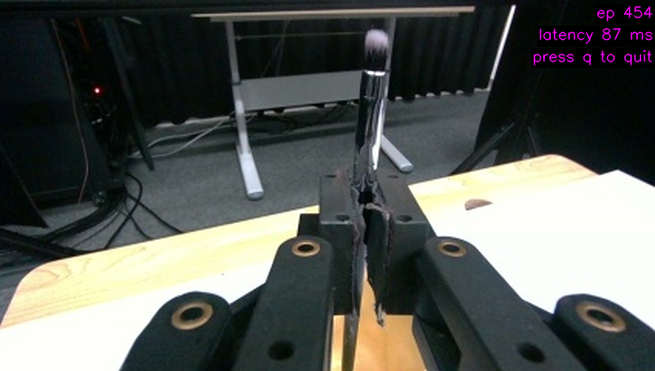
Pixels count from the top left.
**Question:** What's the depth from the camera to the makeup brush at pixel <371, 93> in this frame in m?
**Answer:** 0.1

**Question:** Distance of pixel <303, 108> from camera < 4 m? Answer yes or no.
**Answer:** Yes

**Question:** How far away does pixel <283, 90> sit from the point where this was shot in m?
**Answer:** 1.6

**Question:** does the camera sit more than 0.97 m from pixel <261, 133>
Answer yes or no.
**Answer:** Yes

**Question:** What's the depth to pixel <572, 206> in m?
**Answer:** 0.4

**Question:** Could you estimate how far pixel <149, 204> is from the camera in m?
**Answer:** 1.4

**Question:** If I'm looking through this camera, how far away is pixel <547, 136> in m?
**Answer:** 1.3

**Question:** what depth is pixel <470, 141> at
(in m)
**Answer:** 1.9

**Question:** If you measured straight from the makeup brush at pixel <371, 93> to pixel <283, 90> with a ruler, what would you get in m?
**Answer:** 1.6

